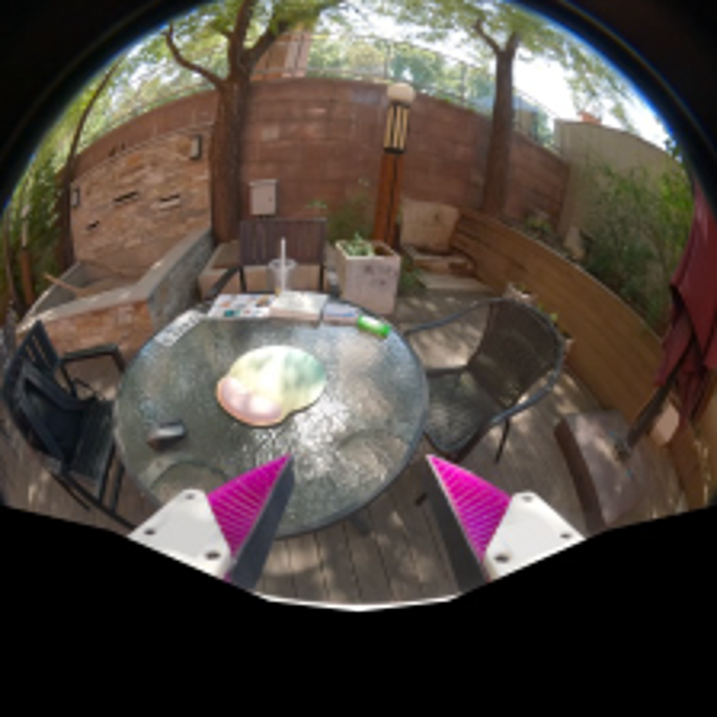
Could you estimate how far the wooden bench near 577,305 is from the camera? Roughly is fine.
I'd say 191 centimeters.
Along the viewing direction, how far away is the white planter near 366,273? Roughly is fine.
The camera is 203 centimeters from the white planter near 366,273.
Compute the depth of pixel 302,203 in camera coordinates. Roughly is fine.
The depth is 313 centimeters.
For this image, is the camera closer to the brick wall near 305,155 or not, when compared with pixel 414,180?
Yes
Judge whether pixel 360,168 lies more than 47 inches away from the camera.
Yes
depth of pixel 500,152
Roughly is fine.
Estimated at 242 centimeters.
